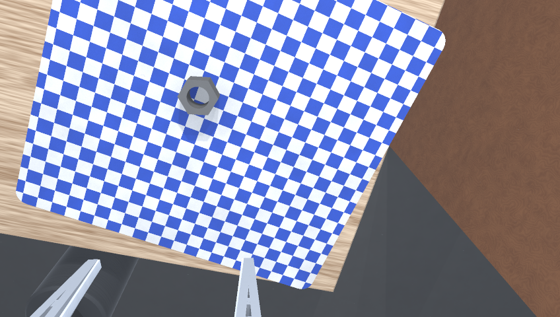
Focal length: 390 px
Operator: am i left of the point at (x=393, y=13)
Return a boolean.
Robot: true
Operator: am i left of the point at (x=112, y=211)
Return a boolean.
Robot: false
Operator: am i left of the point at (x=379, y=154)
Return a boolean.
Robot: true
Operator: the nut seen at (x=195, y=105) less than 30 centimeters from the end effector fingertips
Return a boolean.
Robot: true
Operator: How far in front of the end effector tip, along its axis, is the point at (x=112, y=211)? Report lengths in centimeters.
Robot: 21.7
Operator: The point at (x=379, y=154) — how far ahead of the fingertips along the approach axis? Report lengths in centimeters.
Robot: 22.7
